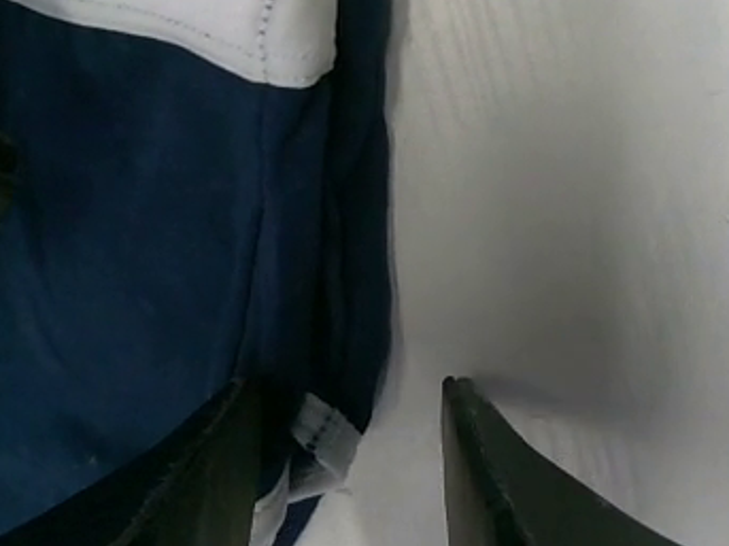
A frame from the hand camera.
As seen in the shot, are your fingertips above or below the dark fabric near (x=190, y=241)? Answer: below
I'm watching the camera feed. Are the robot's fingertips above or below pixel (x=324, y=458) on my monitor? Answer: above
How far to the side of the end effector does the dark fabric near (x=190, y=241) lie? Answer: 30 mm to the left
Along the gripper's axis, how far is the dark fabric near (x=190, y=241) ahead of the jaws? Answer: 22 mm
